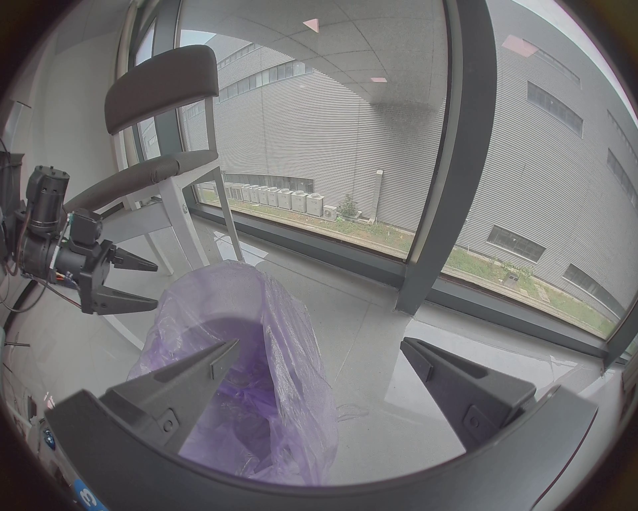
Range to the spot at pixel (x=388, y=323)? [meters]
0.463 m
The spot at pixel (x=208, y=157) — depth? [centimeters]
33.1 cm
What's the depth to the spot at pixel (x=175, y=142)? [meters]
0.797 m
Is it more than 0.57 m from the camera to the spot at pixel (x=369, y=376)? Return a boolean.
False
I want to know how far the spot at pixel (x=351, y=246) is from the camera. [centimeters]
65.0 cm
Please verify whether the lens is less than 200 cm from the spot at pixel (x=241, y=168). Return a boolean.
True
